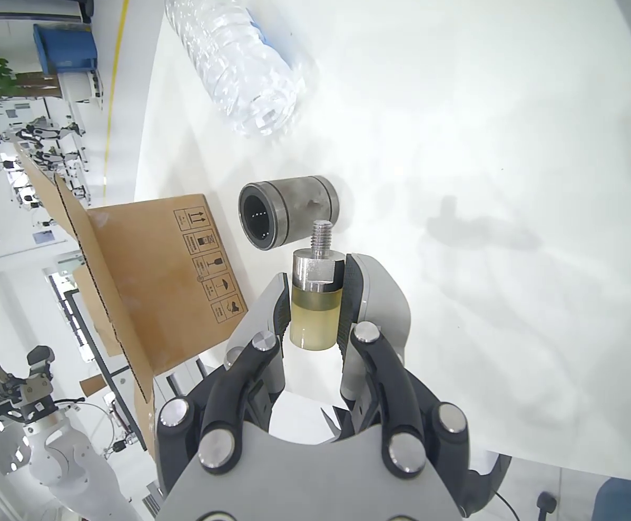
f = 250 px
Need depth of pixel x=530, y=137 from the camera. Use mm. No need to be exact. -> 123
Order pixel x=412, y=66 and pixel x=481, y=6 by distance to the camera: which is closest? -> pixel x=481, y=6
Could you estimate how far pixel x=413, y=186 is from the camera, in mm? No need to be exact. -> 174
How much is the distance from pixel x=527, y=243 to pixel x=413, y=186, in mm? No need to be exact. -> 74
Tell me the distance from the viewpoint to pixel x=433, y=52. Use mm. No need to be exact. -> 140
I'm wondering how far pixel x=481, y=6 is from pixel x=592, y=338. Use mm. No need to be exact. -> 183
